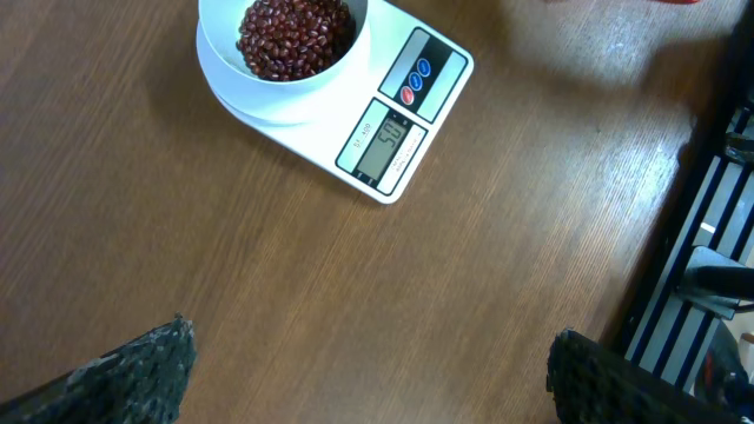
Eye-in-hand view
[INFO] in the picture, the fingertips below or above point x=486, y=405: above
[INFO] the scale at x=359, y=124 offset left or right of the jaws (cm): left 1.5
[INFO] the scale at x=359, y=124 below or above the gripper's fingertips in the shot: above
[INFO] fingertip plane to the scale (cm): 25.4
